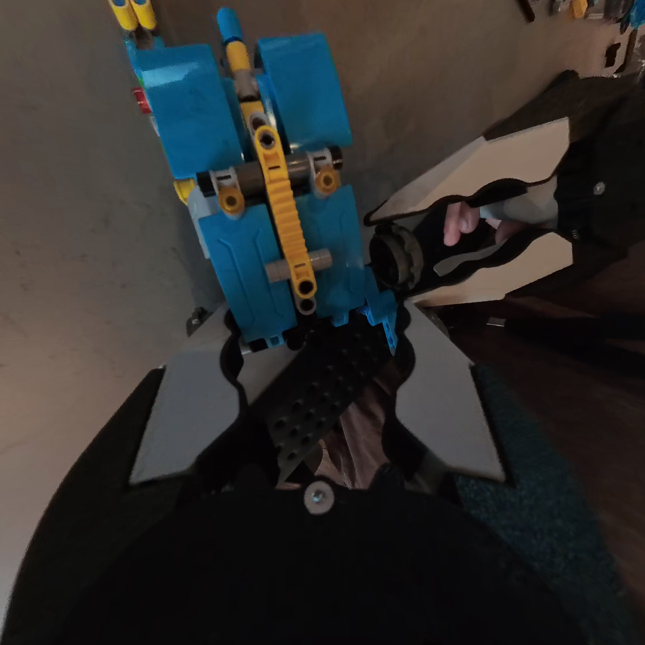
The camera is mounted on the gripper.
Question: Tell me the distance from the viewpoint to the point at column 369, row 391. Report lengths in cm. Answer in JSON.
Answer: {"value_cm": 31.3}

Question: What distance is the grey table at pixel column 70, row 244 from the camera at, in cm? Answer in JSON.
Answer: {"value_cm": 13.9}

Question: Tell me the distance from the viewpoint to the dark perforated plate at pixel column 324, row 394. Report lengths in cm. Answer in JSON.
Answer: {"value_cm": 27.1}

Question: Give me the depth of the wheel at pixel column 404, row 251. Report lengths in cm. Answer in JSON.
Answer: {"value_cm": 13.6}

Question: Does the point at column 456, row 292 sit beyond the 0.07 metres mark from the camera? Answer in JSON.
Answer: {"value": true}

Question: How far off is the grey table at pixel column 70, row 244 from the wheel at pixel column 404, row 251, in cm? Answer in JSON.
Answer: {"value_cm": 17.1}

